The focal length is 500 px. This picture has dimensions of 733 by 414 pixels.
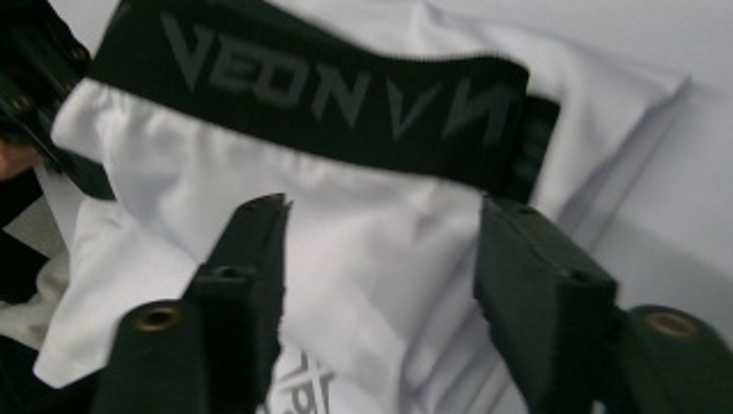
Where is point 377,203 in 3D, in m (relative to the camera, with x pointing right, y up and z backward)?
(0.003, 0.001, -0.152)

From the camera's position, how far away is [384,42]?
0.19 metres

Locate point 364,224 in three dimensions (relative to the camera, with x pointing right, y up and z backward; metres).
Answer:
(-0.001, -0.005, -0.153)

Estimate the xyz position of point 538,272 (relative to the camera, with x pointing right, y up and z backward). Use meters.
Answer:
(0.026, -0.010, -0.076)

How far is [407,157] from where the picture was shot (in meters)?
0.14

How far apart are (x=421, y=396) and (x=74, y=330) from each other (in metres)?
0.16

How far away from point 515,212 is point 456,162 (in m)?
0.05

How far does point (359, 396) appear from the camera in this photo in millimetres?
149

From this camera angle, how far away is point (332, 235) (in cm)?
15.7

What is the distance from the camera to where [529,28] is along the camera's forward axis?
16.7cm

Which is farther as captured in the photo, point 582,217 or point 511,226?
point 582,217

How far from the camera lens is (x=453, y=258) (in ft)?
0.46

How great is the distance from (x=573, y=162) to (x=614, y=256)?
2.7cm

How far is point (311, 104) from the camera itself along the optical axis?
15.0 centimetres

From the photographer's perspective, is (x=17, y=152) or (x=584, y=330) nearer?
(x=584, y=330)

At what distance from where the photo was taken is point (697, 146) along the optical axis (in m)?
0.13

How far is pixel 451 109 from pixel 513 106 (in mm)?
17

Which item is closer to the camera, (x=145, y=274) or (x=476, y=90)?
(x=476, y=90)

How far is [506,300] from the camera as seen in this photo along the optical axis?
8.7 cm

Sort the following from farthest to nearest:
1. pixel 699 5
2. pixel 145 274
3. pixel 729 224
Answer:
pixel 145 274 > pixel 699 5 > pixel 729 224

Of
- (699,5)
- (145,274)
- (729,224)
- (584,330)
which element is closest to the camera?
(584,330)

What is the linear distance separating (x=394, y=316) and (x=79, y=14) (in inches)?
14.21

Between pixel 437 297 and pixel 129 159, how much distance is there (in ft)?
0.37
